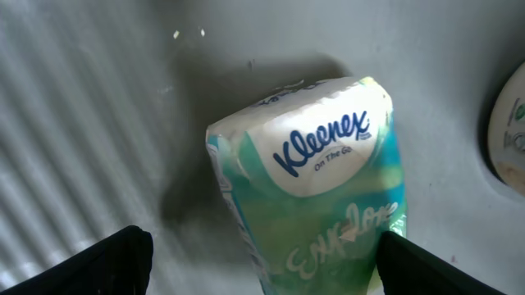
depth of the teal packet
Use m.
Answer: Roughly 0.073 meters.
vertical gripper-frame offset to the teal packet? Use m.
Answer: It's 0.039 meters up.
Is the teal packet on the left or right of the gripper as seen in the photo?
Answer: Hmm, right.
